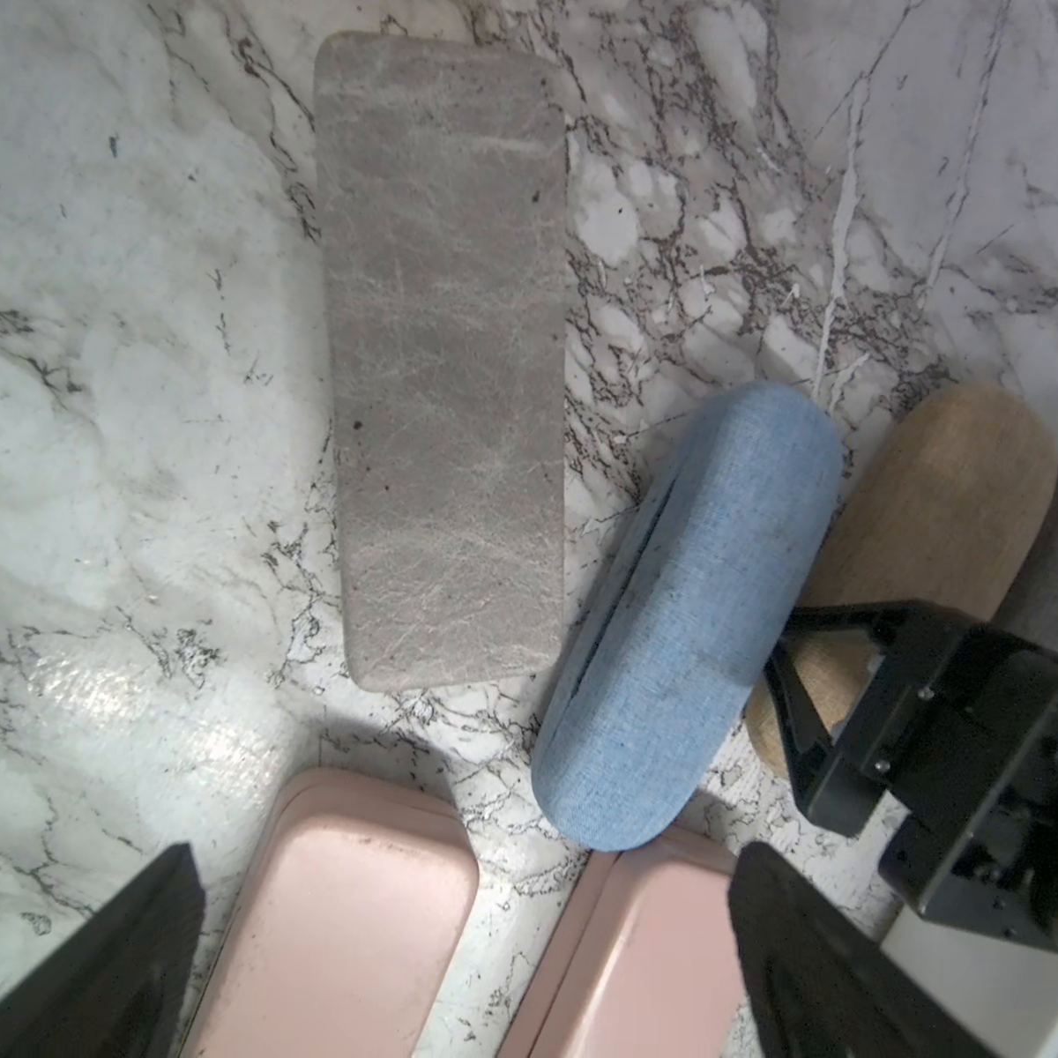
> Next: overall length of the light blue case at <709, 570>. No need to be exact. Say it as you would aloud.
one hundred fifty-two millimetres
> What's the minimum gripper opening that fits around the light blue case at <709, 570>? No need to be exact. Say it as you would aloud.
fifty-six millimetres
